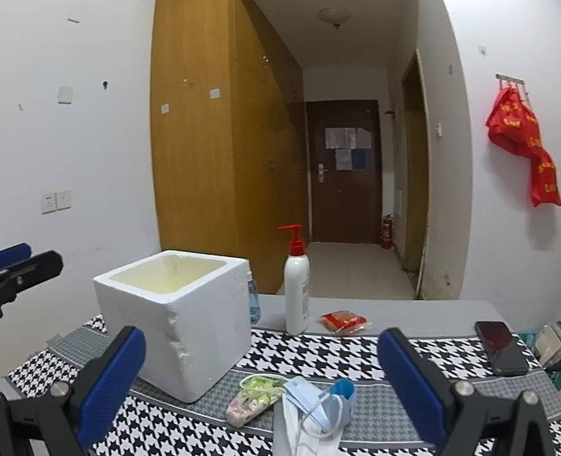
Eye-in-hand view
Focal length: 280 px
From the camera, how far is the spot at (143, 54)?
1.44 m

please estimate depth for the spot at (305, 376)
0.37 m

ok so the spot at (394, 159) and the spot at (396, 81), which one is further away from the camera in this shot
the spot at (394, 159)

Judging from the image, how far is the spot at (275, 205) from the spot at (394, 159)?
2.05 m

Could you tell me how far apart the spot at (143, 54) and the spot at (80, 113) really are?
0.70 m

